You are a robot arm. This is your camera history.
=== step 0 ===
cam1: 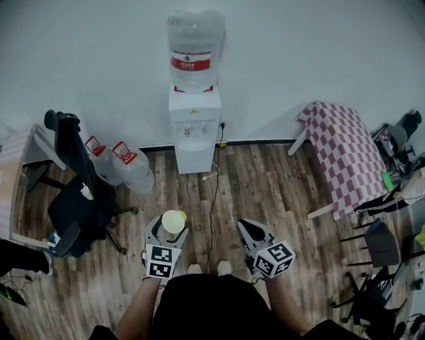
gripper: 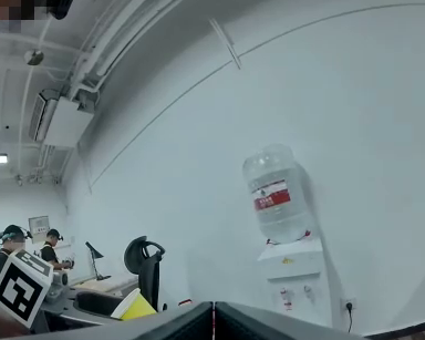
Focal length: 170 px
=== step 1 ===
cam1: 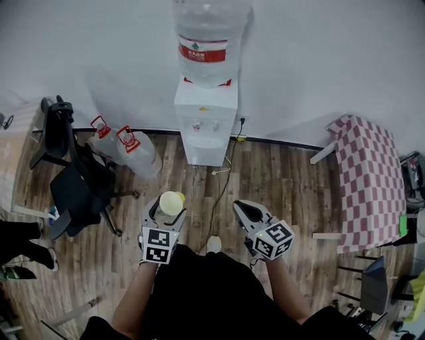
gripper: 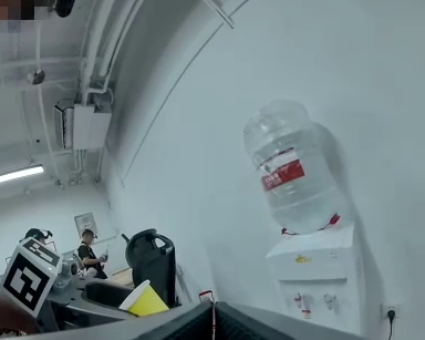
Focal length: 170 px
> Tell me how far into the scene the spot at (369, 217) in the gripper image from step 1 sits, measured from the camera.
Roughly 0.47 m
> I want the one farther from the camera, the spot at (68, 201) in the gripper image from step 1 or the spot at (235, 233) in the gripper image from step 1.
The spot at (68, 201) in the gripper image from step 1
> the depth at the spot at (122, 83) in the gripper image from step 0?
Roughly 1.89 m
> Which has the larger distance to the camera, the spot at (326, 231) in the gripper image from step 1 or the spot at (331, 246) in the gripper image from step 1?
The spot at (326, 231) in the gripper image from step 1
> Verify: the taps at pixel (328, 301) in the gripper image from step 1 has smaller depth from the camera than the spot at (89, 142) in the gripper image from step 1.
Yes
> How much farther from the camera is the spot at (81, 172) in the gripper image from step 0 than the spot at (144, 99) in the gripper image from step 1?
0.67 m
